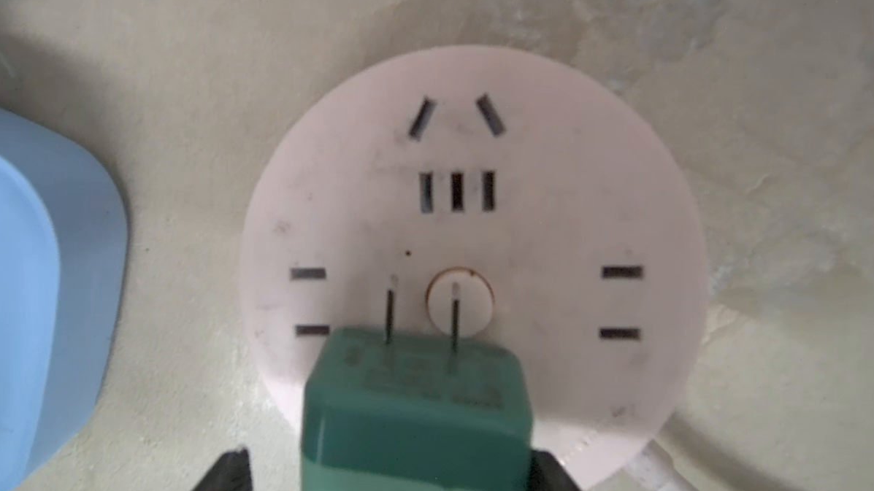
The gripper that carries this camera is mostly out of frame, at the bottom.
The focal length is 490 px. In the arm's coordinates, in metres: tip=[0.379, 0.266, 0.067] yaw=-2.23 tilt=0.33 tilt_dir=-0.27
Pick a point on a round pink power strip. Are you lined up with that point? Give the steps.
Round pink power strip: pixel (469, 156)
Where the gripper would land: (411, 369)
Offset right in the image ≈ 0.014 m
Offset up in the image ≈ 0.059 m
Image right, in the arm's axes = (cos(yaw), sin(yaw)) = (cos(-2.23), sin(-2.23)) = (-0.612, -0.790)
Image up, in the arm's axes = (-sin(yaw), cos(yaw)) = (0.790, -0.612)
Move = offset right · image right + offset up · image up = 0.014 · (-0.612, -0.790) + 0.059 · (0.790, -0.612) = (0.038, -0.047) m
New position = tip + move = (0.379, 0.266) + (0.038, -0.047) = (0.417, 0.219) m
Distance to move = √(0.038² + (-0.047)²) = 0.060 m
Lined up (within 0.02 m)? 0.060 ≥ 0.02, so no
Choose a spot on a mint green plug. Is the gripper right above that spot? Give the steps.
Mint green plug: pixel (416, 415)
Where the gripper would land: (411, 369)
Offset right in the image ≈ 0.005 m
Offset up in the image ≈ 0.018 m, ignoring height (the point only appears below the landing spot because of the viewpoint)
Image right, in the arm's axes = (cos(yaw), sin(yaw)) = (cos(-2.23), sin(-2.23)) = (-0.612, -0.790)
Image up, in the arm's axes = (-sin(yaw), cos(yaw)) = (0.790, -0.612)
Move = offset right · image right + offset up · image up = 0.005 · (-0.612, -0.790) + 0.018 · (0.790, -0.612) = (0.011, -0.015) m
New position = tip + move = (0.379, 0.266) + (0.011, -0.015) = (0.390, 0.251) m
Distance to move = √(0.011² + (-0.015)²) = 0.019 m
Lined up (within 0.02 m)? 0.019 < 0.02, so yes
